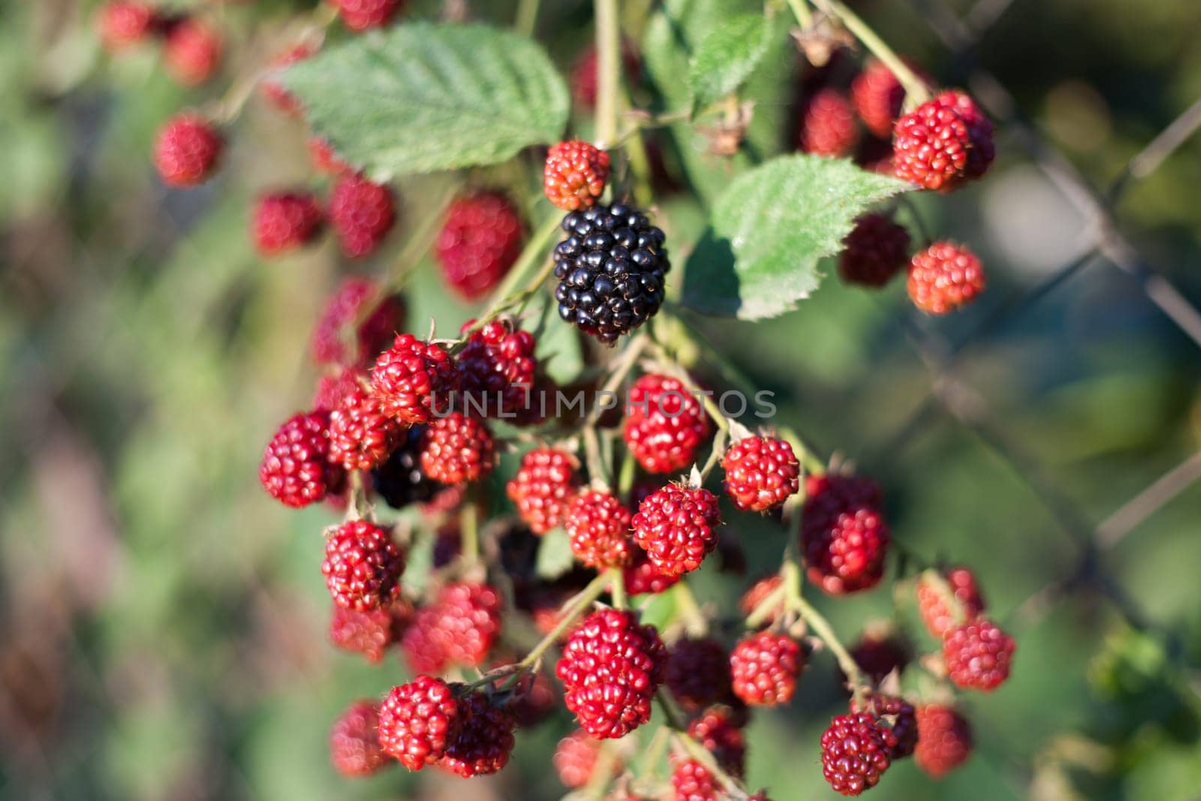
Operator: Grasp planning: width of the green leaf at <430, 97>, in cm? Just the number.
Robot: 2.4
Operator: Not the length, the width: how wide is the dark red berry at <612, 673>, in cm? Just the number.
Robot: 1.4
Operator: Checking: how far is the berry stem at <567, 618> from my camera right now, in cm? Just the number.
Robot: 17.8
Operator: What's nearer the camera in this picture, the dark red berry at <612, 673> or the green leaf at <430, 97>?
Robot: dark red berry
